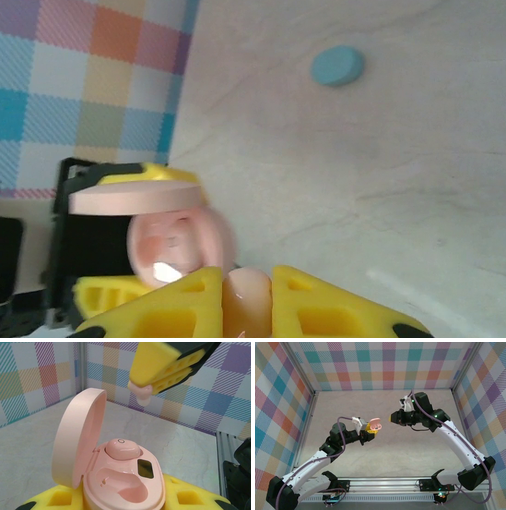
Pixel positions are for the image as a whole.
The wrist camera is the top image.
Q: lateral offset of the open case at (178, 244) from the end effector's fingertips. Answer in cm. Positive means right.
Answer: -2.7
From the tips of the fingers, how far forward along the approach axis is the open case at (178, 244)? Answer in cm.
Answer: 4.8
